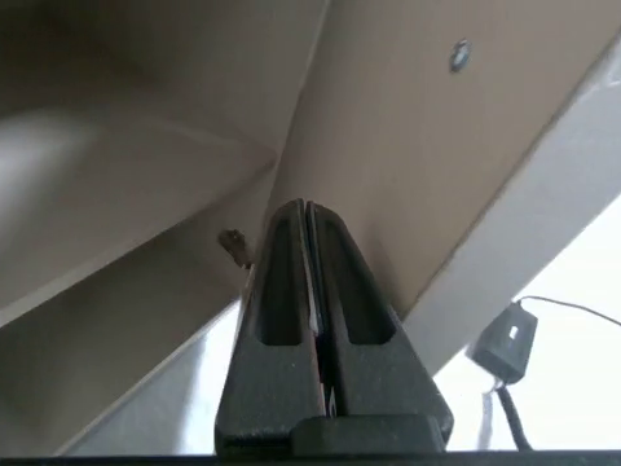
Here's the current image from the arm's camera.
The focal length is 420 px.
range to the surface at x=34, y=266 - 29.3 cm
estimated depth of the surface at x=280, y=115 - 49.0 cm
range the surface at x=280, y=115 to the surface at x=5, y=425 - 47.3 cm
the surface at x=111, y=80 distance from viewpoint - 52.3 cm
